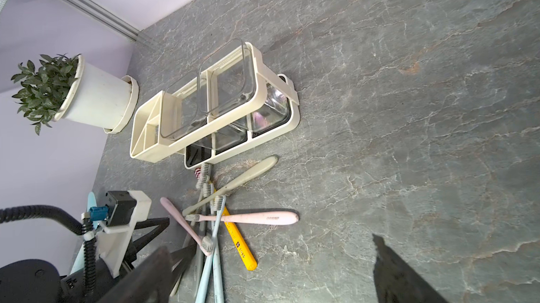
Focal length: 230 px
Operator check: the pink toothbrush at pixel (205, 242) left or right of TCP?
left
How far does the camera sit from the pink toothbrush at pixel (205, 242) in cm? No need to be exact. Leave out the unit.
36
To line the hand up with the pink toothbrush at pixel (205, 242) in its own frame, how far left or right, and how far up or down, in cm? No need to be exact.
left: 10 and down: 22
